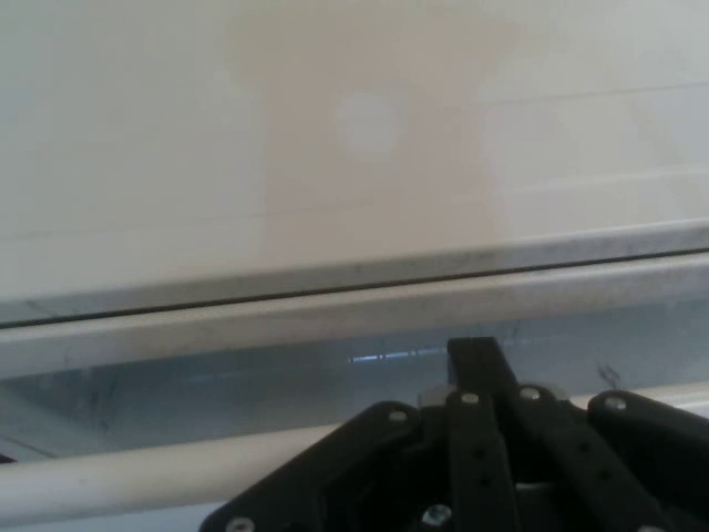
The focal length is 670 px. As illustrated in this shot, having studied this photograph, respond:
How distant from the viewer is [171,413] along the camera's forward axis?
0.47m

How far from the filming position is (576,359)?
19.50 inches

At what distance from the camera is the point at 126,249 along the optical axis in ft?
0.67

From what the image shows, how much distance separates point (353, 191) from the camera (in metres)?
0.21

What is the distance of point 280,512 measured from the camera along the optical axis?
0.10 metres

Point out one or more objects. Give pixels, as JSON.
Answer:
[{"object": "white bar", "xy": [123, 480]}]

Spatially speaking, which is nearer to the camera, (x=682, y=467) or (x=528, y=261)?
(x=682, y=467)

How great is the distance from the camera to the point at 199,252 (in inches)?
8.05

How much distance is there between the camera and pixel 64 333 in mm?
217

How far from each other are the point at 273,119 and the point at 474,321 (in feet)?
0.33

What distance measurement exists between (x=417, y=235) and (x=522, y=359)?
317 millimetres

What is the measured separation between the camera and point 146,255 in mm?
204

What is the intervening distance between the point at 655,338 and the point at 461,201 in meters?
0.31

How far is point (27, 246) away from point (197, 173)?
5.5 cm

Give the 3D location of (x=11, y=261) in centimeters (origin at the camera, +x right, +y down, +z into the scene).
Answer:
(-10.3, -0.1, 20.2)

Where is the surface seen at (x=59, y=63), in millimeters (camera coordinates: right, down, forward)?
(-103, -70, 235)

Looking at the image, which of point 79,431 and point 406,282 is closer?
point 406,282

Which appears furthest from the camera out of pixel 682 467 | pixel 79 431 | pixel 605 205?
pixel 79 431
